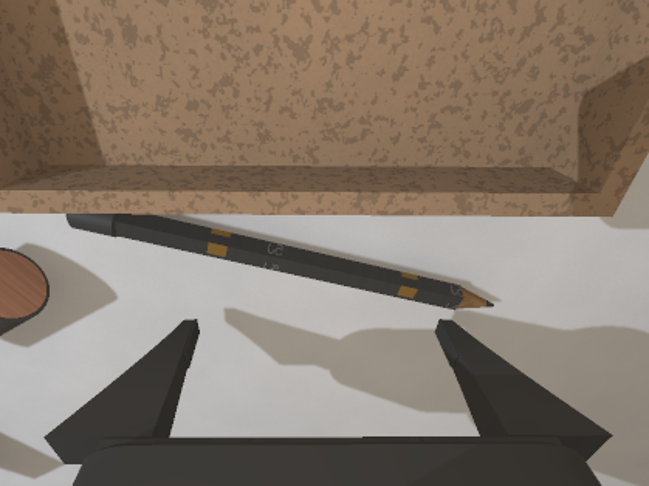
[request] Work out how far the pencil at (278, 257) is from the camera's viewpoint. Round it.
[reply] Approx. 0.11 metres
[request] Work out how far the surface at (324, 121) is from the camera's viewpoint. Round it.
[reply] Approx. 0.09 metres
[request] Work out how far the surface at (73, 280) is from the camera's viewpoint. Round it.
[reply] Approx. 0.12 metres
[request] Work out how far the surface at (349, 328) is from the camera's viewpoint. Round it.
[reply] Approx. 0.14 metres
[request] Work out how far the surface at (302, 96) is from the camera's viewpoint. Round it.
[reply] Approx. 0.09 metres
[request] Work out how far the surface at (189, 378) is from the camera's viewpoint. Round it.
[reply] Approx. 0.15 metres
